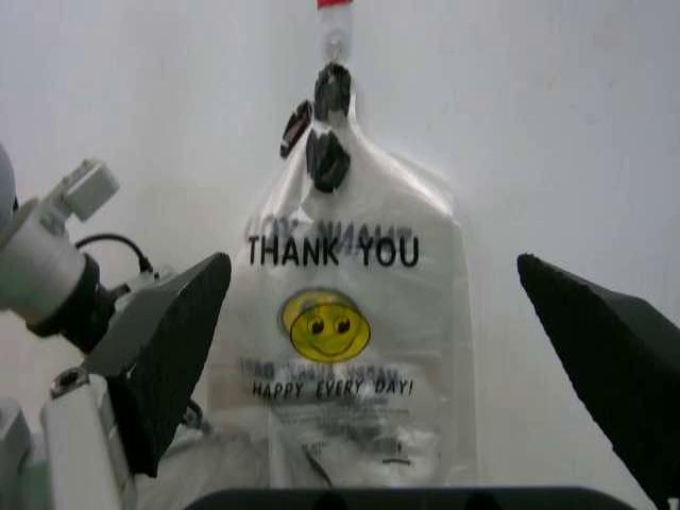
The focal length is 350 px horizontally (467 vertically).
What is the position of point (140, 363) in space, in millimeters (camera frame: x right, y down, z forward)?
(-41, 17, 73)

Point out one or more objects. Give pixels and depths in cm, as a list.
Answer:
- white bag (356,352): 46.6 cm
- wall hook (334,39): 46.0 cm

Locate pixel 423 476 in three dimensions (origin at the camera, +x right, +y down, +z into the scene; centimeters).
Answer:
(11.4, 21.5, 44.8)

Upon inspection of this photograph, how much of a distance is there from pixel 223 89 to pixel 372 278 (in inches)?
11.94

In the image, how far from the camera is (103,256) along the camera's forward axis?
23.21 inches

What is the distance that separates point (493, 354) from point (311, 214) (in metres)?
0.267

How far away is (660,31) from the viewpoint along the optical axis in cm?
36.9

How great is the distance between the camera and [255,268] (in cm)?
45.6

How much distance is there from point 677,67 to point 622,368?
1.464 feet

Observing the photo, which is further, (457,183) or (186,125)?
(186,125)

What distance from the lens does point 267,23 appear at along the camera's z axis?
0.486 m

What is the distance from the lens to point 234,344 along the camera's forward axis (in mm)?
467

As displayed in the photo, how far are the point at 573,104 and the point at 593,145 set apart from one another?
0.042 meters

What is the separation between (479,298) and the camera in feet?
1.416

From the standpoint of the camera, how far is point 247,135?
505mm

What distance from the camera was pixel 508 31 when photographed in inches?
16.00
